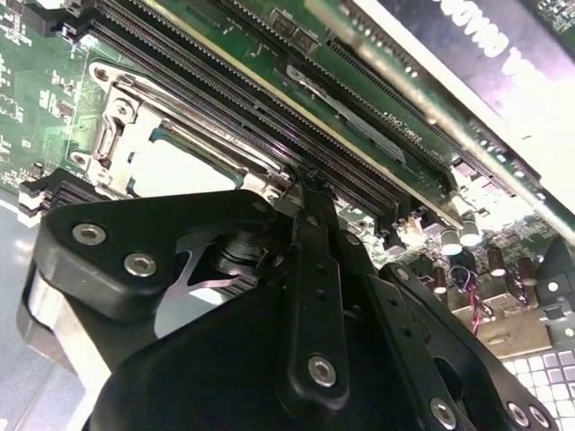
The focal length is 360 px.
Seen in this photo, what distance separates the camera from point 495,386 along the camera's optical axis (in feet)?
0.26

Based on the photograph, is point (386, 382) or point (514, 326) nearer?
point (386, 382)

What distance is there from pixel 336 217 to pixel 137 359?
8.9cm

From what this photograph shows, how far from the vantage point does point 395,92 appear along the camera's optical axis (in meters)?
0.11

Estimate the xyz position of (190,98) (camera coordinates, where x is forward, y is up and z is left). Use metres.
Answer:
(0.132, 0.043, 0.035)

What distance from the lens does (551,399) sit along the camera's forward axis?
144mm

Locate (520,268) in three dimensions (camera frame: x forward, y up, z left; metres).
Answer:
(0.164, -0.025, -0.109)

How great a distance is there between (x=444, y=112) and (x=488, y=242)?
13.9cm

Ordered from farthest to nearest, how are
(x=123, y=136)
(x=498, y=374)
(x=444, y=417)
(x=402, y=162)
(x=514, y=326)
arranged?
(x=514, y=326) → (x=123, y=136) → (x=402, y=162) → (x=498, y=374) → (x=444, y=417)

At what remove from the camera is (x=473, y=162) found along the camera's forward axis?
121 mm

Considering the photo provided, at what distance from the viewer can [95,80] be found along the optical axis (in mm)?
134

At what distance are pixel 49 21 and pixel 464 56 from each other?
0.12 m

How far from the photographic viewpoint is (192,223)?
0.293 ft

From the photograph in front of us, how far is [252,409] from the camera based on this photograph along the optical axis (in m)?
0.06

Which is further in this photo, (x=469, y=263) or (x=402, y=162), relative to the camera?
(x=469, y=263)

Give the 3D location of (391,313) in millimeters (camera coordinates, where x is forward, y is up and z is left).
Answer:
(85, -24, -25)

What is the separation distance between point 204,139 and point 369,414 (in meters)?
0.12

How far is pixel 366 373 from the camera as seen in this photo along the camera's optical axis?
0.07m

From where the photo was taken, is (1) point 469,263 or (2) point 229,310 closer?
(2) point 229,310

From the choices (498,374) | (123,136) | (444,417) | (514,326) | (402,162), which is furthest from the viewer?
(514,326)

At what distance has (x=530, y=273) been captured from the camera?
0.526 feet

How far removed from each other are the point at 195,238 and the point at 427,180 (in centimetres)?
7.9

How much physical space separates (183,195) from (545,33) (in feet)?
0.27
